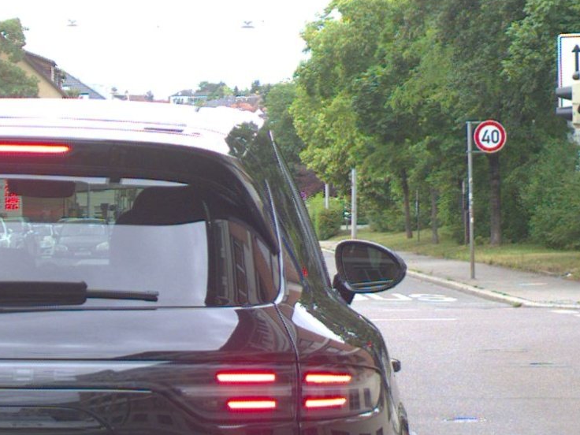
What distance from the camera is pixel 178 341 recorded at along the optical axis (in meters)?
5.35

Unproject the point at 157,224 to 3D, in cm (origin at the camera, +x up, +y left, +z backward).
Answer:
(-1, 27, -546)

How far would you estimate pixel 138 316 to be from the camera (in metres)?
5.36

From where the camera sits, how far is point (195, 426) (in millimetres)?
5372

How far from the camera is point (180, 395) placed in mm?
5411

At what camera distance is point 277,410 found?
17.6ft

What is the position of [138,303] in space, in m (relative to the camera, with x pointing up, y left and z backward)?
(-0.17, 0.31, -5.43)

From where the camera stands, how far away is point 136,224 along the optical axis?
18.0ft

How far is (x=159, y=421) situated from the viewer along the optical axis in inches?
212

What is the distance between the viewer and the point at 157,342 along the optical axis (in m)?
5.44

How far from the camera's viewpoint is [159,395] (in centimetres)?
540
